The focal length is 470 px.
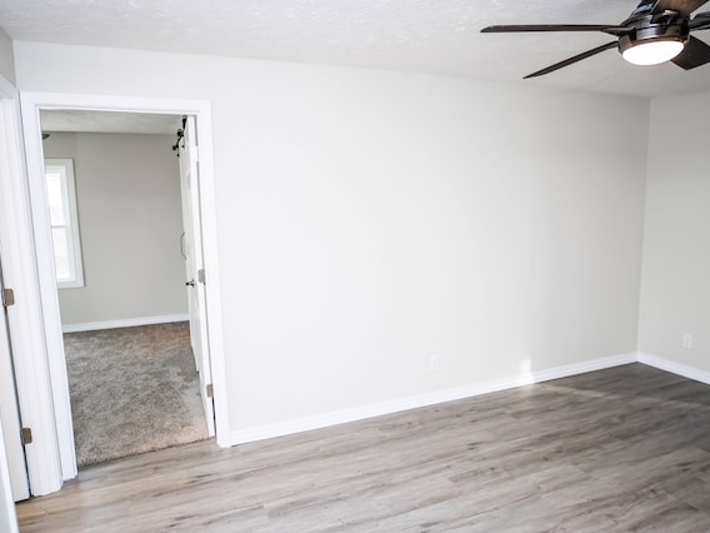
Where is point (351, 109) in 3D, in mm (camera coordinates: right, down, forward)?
(-20, -1047, 3124)

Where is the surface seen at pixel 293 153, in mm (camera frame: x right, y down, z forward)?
(-397, -728, 3021)

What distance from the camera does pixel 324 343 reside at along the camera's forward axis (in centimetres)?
326

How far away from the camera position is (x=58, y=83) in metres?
2.52

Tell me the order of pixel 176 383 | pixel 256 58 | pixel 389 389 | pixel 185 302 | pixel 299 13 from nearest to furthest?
pixel 299 13 → pixel 256 58 → pixel 389 389 → pixel 176 383 → pixel 185 302

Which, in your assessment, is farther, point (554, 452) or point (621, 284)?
point (621, 284)

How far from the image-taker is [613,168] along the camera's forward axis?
4.05m

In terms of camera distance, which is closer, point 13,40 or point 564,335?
point 13,40

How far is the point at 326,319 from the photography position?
10.6 ft

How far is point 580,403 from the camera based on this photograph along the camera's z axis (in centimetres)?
357

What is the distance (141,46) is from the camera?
2.59 meters

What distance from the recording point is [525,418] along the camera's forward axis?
3353mm

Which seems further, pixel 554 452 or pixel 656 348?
pixel 656 348

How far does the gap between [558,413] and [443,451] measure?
1055mm

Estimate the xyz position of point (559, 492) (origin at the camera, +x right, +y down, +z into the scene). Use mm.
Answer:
(1100, 1213, 2494)

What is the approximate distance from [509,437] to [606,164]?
2504 millimetres

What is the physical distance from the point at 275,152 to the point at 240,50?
60 cm

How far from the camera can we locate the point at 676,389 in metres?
3.77

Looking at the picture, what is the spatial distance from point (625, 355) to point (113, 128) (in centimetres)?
589

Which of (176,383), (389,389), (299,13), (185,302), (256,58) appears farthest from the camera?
(185,302)

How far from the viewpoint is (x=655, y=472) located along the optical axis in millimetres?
2647

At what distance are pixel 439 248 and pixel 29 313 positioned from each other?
2573 mm

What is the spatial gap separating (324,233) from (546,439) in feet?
6.57
